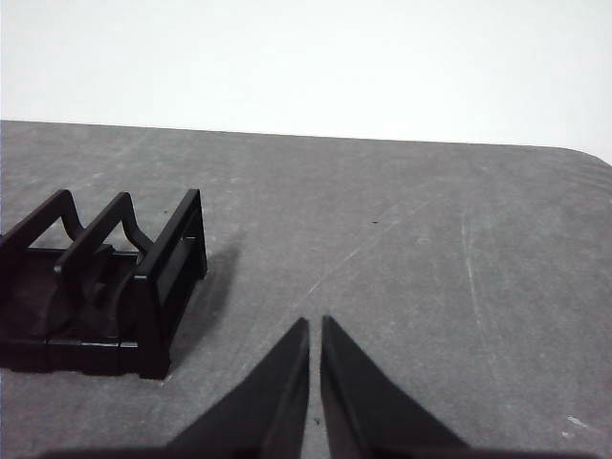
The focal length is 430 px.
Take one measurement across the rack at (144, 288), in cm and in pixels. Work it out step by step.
True span ≈ 10.6 cm
Edge pixels: (103, 208), (103, 374)
Apparent span = 374 − 208 = 166 px
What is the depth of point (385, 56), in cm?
63.6
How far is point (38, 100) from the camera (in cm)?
68.3
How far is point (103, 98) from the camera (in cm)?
67.7
